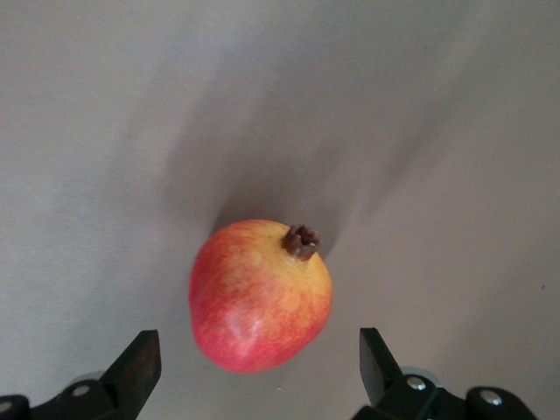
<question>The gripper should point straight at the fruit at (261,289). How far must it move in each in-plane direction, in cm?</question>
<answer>0.2 cm to the right, 2.7 cm up</answer>
